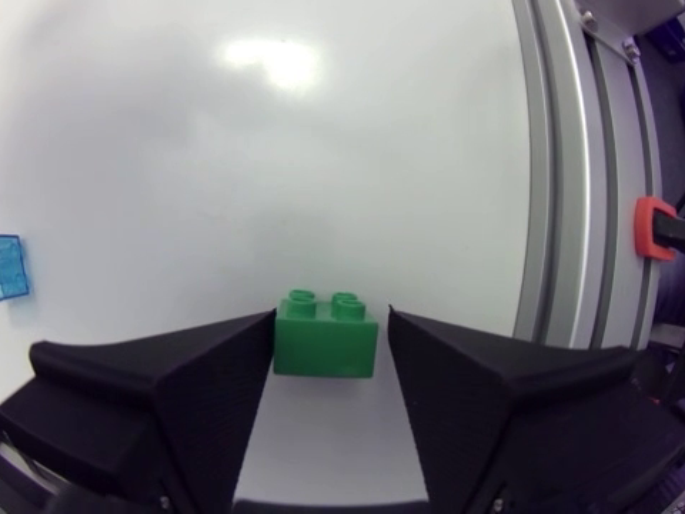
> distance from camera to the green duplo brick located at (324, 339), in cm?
9.4 centimeters
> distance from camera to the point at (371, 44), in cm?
12.3 centimeters
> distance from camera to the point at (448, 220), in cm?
13.2 centimeters
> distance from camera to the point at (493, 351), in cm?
5.9 centimeters
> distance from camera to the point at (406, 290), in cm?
13.1 centimeters
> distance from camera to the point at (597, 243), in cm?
10.0 centimeters
